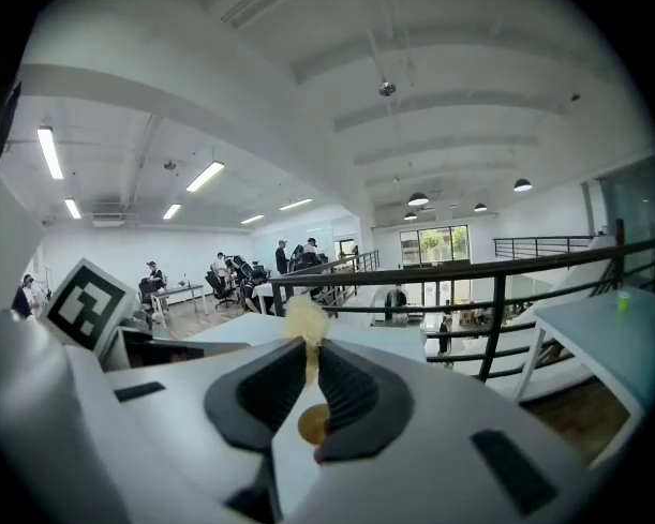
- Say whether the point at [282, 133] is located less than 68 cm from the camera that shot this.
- No
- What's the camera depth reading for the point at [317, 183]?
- About 213 cm
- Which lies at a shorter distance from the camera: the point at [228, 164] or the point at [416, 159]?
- The point at [228, 164]
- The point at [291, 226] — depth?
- About 541 cm
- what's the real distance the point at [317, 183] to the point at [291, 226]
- About 348 cm
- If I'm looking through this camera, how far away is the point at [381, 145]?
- About 322 cm
